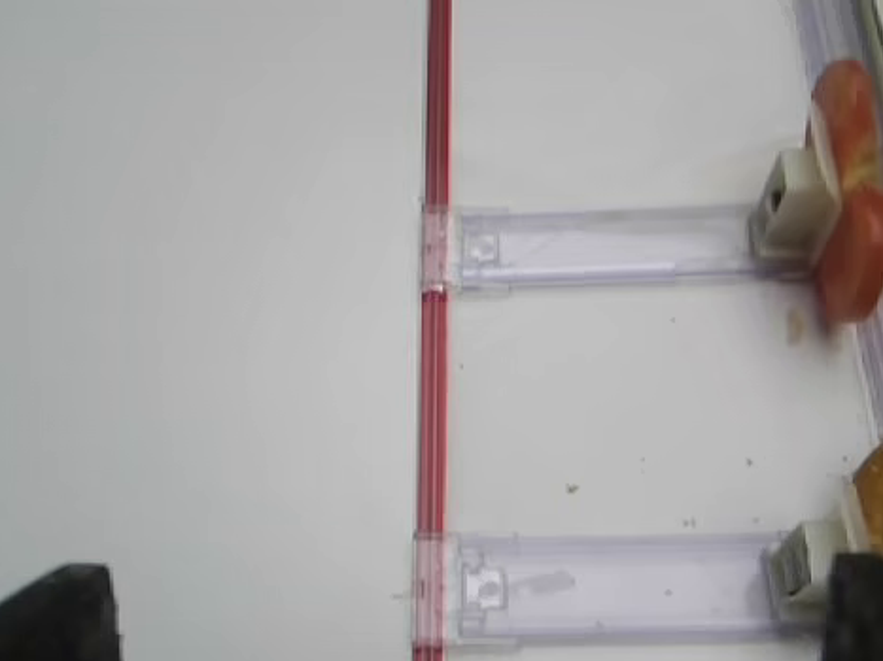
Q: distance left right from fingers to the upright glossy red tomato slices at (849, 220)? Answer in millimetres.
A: That's 130 millimetres right.
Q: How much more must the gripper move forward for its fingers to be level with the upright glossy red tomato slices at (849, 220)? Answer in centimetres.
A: 21.0 centimetres in the pointing direction.
